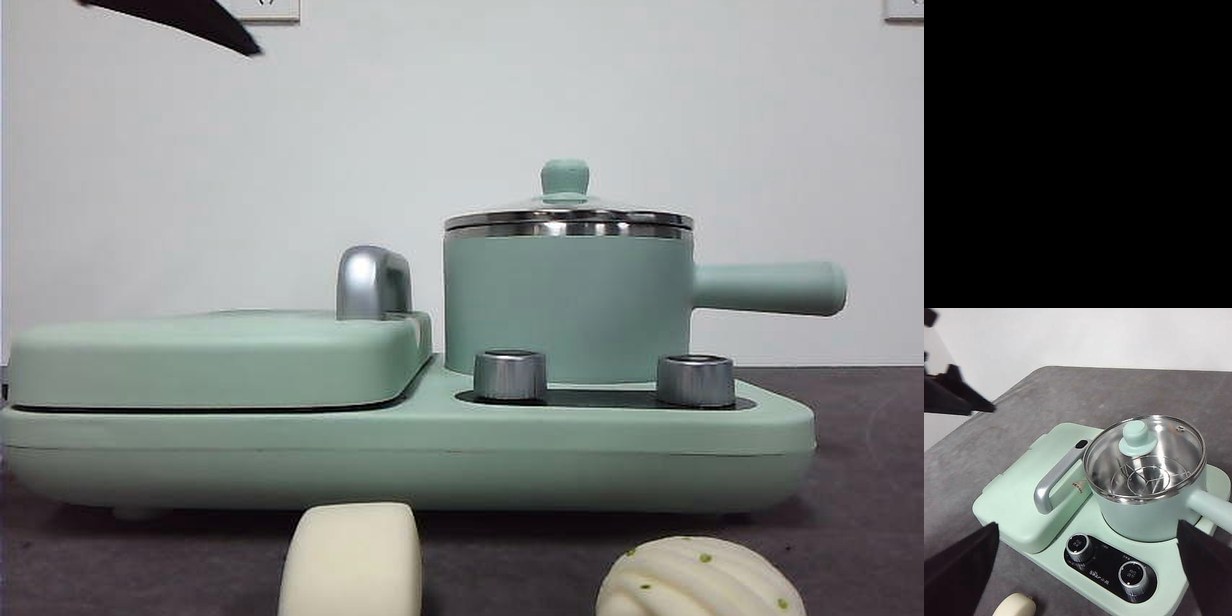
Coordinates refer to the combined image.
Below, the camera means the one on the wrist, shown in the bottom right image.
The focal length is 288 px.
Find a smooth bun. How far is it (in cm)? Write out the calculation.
Position in the image: (1016, 605)
Opposite edges: (999, 604), (1035, 604)
Apparent span = 1035 - 999 = 36 px
Actual span: about 5.0 cm
Distance = focal length * actual span / apparent span = 288 * 5.0 / 36 = 40.0 cm
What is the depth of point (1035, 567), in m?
0.467
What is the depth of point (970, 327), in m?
1.244
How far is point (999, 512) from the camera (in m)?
0.455
